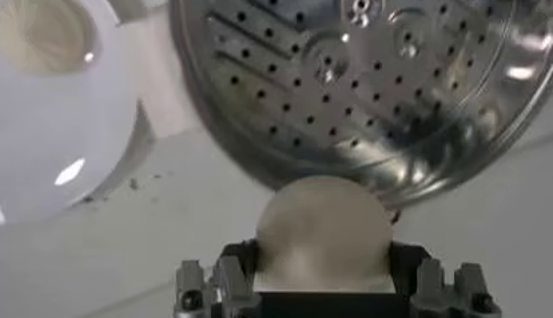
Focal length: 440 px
Prompt: Farther one, pixel <88, 226> or pixel <522, 40>?
Response: pixel <88, 226>

Prompt: Depth estimate for pixel <75, 151>, please. Measure in cm.
Response: 49.5cm

Prompt: I want to know how far pixel <88, 226> is from pixel <31, 186>. Measure in cm.
Response: 7.8cm

Prompt: What's the length of the vector from pixel <0, 131> to pixel <75, 151> (cm)?
Response: 7.4cm

Prompt: Guess how far pixel <7, 161> is from the lens. Measure in cm.
Response: 48.8cm

